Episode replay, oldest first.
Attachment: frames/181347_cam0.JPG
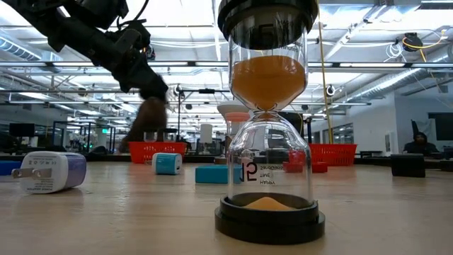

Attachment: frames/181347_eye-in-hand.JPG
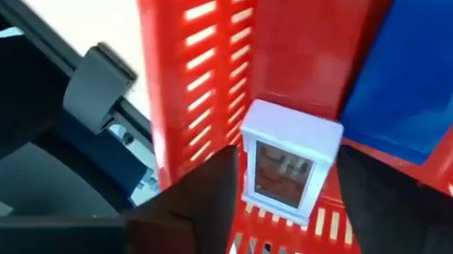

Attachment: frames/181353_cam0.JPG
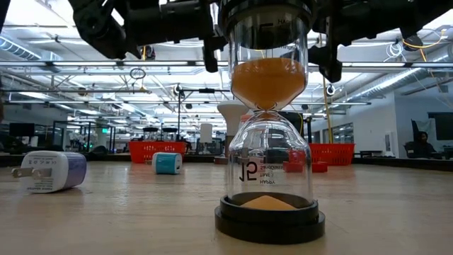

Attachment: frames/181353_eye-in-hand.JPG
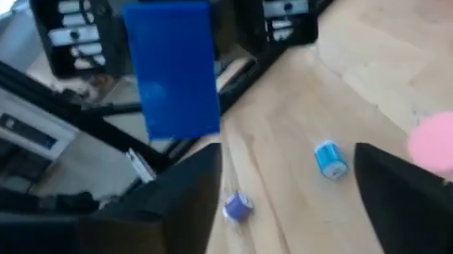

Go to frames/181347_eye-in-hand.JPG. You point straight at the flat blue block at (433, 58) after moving 43 millimeters to the right and 37 millimeters up.
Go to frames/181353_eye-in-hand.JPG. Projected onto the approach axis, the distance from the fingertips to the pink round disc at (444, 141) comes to 77 millimeters.
